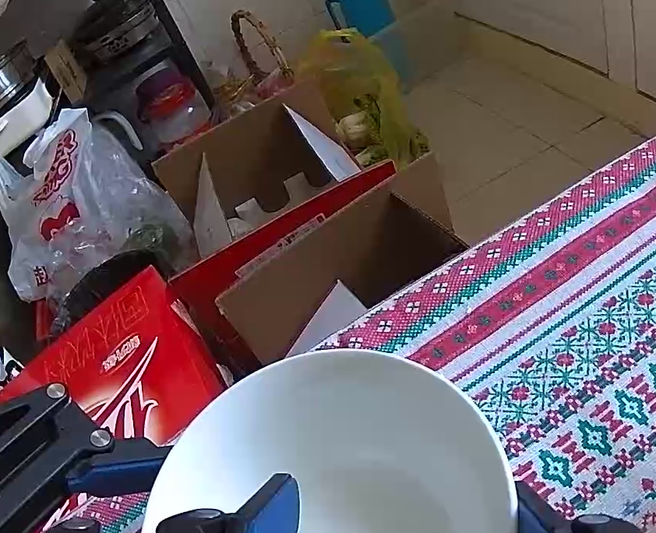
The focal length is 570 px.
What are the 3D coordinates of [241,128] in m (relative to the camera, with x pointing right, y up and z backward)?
(-0.142, 0.227, -0.927)

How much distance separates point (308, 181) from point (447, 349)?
81.7 centimetres

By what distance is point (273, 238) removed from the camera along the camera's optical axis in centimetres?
69.2

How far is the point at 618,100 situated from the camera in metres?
1.103

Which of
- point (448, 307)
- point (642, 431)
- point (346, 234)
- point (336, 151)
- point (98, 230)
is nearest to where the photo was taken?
point (642, 431)

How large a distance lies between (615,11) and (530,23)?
0.301 metres

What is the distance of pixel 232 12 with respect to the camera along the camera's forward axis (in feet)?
4.795

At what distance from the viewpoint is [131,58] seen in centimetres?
123.8

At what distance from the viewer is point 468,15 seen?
57.68 inches

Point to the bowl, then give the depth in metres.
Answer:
[389, 446], 0.160 metres

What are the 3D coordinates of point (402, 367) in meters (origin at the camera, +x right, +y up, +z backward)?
(0.020, -0.027, -0.153)

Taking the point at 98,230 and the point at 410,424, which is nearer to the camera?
the point at 410,424

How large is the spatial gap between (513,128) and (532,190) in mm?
220

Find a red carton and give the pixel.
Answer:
(125,358)

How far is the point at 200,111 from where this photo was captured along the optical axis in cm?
128.6

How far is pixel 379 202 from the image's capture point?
65.8 centimetres

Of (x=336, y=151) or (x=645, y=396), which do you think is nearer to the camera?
(x=645, y=396)

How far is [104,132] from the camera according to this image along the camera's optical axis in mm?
1053

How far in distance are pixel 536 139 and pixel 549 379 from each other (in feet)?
3.630
